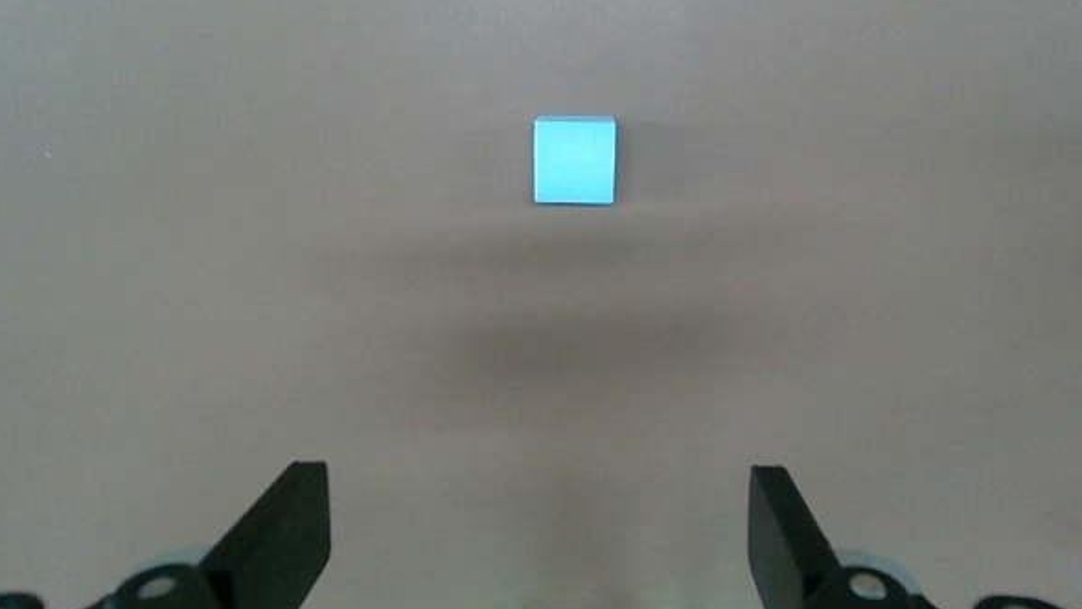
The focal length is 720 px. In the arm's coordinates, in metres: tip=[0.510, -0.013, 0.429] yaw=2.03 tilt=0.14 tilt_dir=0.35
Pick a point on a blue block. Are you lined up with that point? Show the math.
Blue block: at (575, 148)
Going straight down, the gripper lands at: (581, 179)
Error right in the picture ≈ -0.004 m
Error up in the picture ≈ 0.023 m
Picture right, in the arm's axes = (cos(yaw), sin(yaw)) = (cos(2.03), sin(2.03)) = (-0.443, 0.896)
Picture up, in the arm's axes = (-sin(yaw), cos(yaw)) = (-0.896, -0.443)
Move = error right × picture right + error up × picture up = -0.004 × (-0.443, 0.896) + 0.023 × (-0.896, -0.443) = (-0.019, -0.014) m
Target = tip + move = (0.510, -0.013) + (-0.019, -0.014) = (0.491, -0.027) m
Distance to move = √((-0.019)² + (-0.014)²) = 0.024 m
Lined up (within 0.02 m)? 0.024 ≥ 0.02, so no
